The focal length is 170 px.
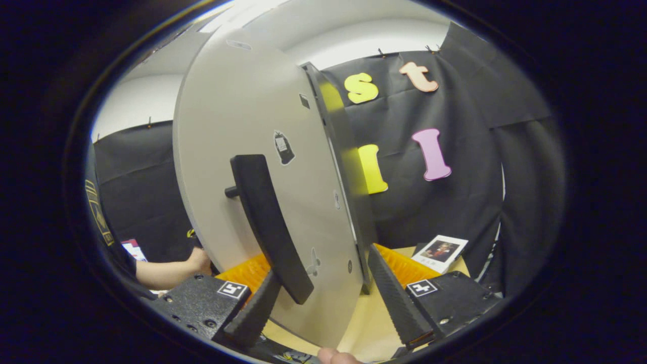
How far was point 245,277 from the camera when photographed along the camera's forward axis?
0.273 ft

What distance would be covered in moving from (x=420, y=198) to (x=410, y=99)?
58.7 cm

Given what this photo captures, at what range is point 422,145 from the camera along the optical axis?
66.2 cm

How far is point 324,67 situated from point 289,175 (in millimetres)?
1083

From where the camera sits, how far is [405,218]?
0.747 meters

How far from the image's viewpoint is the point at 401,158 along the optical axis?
722mm

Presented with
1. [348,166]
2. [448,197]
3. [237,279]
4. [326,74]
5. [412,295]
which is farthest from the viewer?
[326,74]

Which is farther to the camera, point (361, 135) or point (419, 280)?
point (361, 135)

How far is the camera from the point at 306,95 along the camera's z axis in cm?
30.7

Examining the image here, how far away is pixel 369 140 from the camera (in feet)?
2.562

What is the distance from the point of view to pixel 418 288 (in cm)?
6.1

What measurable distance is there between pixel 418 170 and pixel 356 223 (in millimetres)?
520

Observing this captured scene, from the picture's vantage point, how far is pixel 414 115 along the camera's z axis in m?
0.649

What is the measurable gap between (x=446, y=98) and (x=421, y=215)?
2.369 feet

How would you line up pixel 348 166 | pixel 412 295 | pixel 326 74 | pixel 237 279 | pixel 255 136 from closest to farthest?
pixel 412 295, pixel 237 279, pixel 255 136, pixel 348 166, pixel 326 74

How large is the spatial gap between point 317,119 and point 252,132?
8.60 inches

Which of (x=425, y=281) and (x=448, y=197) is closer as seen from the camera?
(x=425, y=281)

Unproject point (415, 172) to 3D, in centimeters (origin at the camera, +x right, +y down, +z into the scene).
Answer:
(44.1, -7.8, 69.7)

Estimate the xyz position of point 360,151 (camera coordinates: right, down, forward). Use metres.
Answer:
(0.180, -0.203, 0.801)

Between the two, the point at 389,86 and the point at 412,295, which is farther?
the point at 389,86

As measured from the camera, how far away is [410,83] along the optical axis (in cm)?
60.8

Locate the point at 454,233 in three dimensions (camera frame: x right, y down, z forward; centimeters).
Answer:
(69.7, 28.8, 63.0)

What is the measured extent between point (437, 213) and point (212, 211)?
0.879 meters
